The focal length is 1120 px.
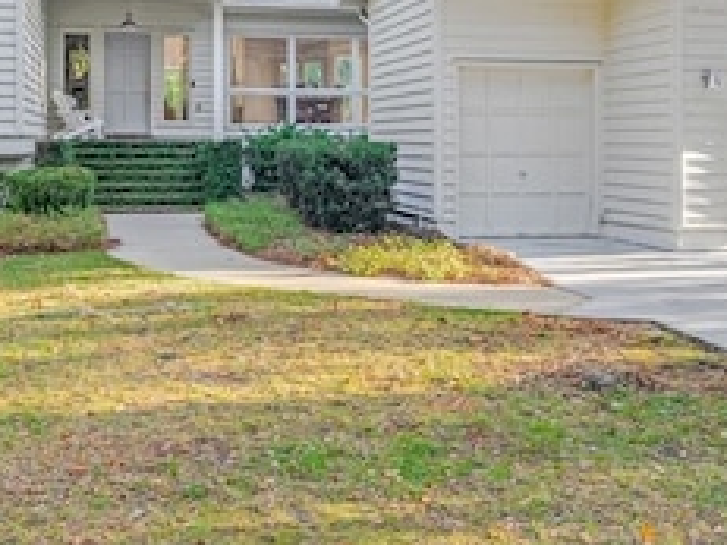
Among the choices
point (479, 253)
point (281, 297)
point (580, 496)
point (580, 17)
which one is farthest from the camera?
point (580, 17)

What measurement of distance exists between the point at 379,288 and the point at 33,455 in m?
4.51

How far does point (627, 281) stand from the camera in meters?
9.07

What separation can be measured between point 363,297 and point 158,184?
27.0 ft

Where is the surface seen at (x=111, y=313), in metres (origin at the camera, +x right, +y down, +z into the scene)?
(-1.61, 0.25, 7.30)

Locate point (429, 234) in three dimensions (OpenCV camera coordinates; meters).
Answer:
(0.67, -0.40, 11.49)

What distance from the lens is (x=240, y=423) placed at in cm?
478

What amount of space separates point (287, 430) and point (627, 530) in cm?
156

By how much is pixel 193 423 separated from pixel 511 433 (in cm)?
131

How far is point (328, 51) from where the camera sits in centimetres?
1913

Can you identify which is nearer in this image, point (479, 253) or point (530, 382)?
point (530, 382)

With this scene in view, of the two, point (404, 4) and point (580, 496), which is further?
point (404, 4)

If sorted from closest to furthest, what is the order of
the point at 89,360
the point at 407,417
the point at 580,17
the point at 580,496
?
1. the point at 580,496
2. the point at 407,417
3. the point at 89,360
4. the point at 580,17

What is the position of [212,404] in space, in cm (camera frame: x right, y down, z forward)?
(-67, 57, 509)

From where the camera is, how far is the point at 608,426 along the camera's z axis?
4754 mm

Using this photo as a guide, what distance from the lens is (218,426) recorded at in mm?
4733

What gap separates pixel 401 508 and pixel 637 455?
1.09 meters

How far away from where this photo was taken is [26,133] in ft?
44.2

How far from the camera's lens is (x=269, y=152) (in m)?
14.7

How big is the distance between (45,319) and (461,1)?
6.62m

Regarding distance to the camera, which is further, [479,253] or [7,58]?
[7,58]

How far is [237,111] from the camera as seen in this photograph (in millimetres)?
18730

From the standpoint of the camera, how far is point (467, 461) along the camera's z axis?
4270 mm
